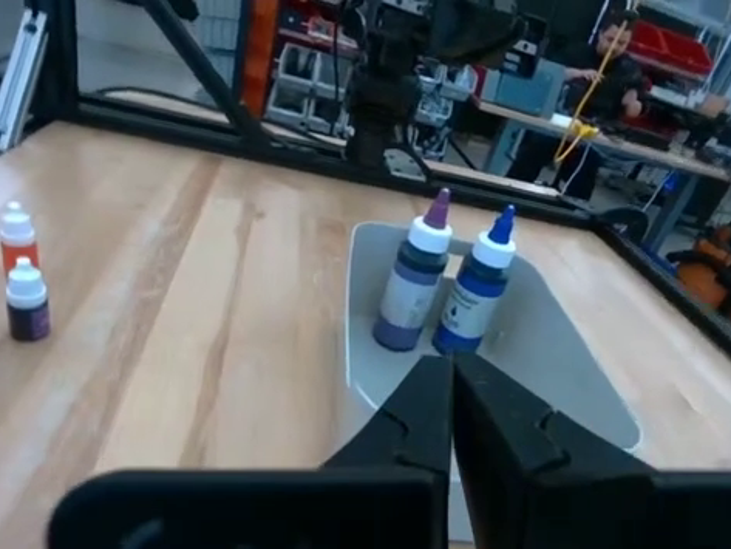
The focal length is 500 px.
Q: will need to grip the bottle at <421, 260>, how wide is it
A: 3.1 cm.
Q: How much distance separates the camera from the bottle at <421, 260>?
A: 32.8 cm.
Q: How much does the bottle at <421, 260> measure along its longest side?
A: 11.9 cm.
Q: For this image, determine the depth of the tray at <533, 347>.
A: 34.0 cm.
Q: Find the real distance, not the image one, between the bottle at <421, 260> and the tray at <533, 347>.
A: 9.7 cm.
